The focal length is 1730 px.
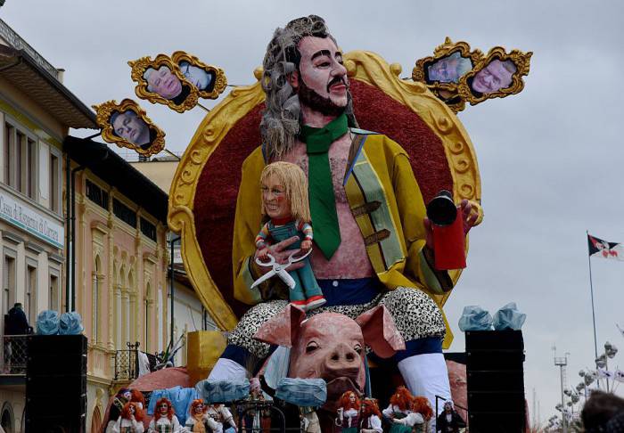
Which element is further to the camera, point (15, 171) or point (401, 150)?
point (15, 171)

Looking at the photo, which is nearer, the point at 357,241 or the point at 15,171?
the point at 357,241

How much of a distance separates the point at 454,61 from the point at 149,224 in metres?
28.2

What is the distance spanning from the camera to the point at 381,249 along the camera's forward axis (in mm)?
15969

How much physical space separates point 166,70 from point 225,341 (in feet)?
9.66

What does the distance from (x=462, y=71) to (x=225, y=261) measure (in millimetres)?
3097

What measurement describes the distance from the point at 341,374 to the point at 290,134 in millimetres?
2908

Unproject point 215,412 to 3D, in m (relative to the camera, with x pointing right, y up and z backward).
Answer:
(-0.80, -1.64, -14.41)

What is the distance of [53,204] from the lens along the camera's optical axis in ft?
118

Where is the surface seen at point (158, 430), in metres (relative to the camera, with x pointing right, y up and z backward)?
(-1.26, -1.75, -14.17)

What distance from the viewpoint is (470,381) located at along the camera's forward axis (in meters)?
14.5

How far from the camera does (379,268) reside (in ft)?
52.2

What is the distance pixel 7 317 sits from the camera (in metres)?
31.7

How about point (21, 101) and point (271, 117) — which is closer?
point (271, 117)

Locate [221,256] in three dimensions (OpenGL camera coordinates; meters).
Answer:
(-0.90, -0.39, -17.22)

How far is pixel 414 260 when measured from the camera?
16.1 meters

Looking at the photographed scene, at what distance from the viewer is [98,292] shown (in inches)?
1545

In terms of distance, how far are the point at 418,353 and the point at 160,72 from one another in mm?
4265

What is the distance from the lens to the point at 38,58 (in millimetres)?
36562

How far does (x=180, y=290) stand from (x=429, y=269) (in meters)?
35.6

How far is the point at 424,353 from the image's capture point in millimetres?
15234
